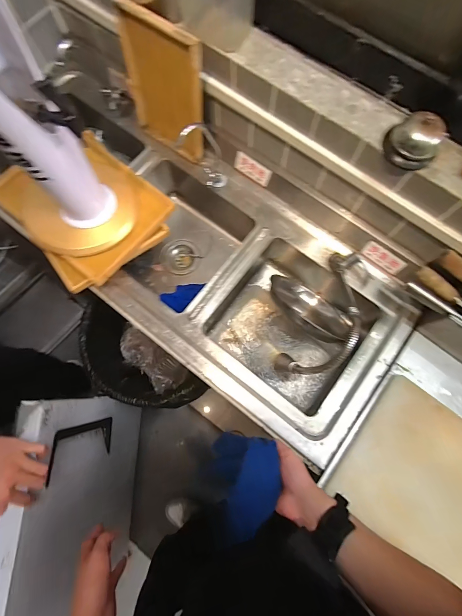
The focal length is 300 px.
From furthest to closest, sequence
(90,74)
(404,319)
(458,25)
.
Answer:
(90,74), (404,319), (458,25)

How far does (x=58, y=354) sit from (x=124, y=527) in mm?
795

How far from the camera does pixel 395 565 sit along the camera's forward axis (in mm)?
374

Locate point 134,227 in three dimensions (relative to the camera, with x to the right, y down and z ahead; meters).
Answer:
(-0.226, -0.190, 0.707)

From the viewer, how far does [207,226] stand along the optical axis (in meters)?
0.91

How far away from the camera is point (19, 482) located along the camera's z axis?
48.7cm

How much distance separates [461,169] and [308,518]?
2.039 feet

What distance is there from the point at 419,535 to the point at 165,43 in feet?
3.50

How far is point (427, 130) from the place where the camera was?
1.573ft

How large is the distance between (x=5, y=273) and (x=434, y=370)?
1620 millimetres

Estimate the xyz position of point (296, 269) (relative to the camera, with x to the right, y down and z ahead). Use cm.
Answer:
(18.7, -11.1, 86.4)

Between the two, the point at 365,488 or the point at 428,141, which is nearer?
the point at 428,141

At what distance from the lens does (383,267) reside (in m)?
0.72

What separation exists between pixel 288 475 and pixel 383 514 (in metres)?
0.30

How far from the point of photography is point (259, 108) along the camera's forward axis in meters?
0.62

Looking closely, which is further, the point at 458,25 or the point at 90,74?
the point at 90,74

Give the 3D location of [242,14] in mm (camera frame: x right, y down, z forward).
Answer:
(20, -534, 542)

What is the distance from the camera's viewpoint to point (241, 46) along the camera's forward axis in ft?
1.88

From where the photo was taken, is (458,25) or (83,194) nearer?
(458,25)

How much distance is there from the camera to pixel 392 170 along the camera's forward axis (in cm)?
54.3

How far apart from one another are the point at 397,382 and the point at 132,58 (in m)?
0.91

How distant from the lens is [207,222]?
2.976ft

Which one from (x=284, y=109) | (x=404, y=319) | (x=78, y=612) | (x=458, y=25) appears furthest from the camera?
(x=404, y=319)
